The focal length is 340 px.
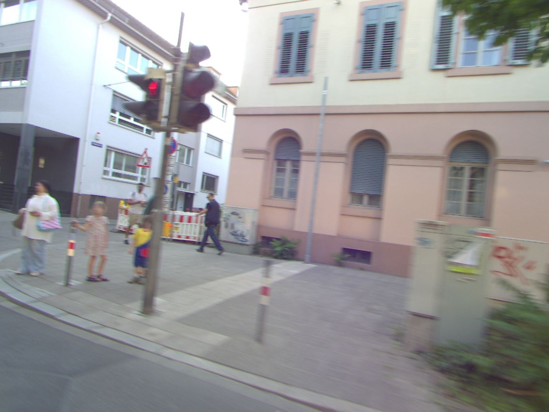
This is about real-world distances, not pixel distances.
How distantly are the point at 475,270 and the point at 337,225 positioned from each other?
6.28 metres

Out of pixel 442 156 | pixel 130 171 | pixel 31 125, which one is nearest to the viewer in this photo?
pixel 442 156

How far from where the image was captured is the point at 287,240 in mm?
10398

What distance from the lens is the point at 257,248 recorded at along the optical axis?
35.4ft

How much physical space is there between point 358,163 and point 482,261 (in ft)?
22.3

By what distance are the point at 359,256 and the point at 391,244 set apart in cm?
102

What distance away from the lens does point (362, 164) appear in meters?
10.1

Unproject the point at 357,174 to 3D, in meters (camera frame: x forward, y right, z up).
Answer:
(10.13, 2.50, 0.91)

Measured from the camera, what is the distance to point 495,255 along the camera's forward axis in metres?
3.57

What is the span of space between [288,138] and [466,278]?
8183 mm

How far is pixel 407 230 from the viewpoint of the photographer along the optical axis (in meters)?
9.00

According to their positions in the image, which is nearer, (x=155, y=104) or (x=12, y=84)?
(x=155, y=104)

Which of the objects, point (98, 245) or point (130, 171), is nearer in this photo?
point (98, 245)

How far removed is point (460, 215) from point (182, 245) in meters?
9.03

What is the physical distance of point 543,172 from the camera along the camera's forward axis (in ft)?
25.4

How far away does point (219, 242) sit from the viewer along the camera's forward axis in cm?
994

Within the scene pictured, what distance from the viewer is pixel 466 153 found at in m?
8.91

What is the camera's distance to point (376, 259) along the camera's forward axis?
9221 millimetres

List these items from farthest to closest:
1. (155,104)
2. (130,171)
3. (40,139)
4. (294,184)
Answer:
1. (130,171)
2. (40,139)
3. (294,184)
4. (155,104)

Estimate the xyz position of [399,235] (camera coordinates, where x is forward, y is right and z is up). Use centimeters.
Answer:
(910, 345, -78)

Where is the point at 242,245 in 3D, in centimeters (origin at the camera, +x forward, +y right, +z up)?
(1062, -98, -120)

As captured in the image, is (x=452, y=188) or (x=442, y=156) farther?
(x=452, y=188)

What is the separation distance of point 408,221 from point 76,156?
17282 mm
